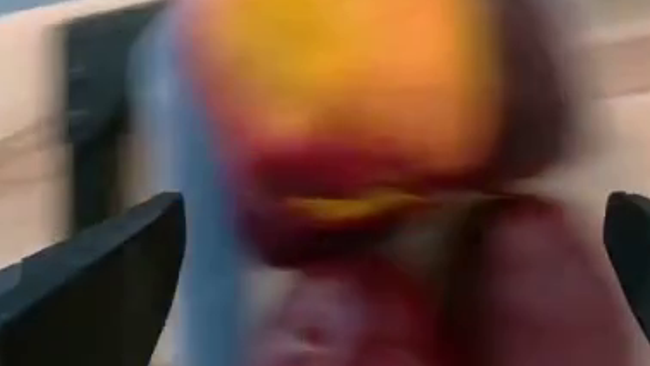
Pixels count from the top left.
left/right distance from the fingertips to the fruit near x=349, y=363
left 0.4 inches
how far ahead of the gripper tips is the fruit near x=349, y=363 along its axis
1.0 inches
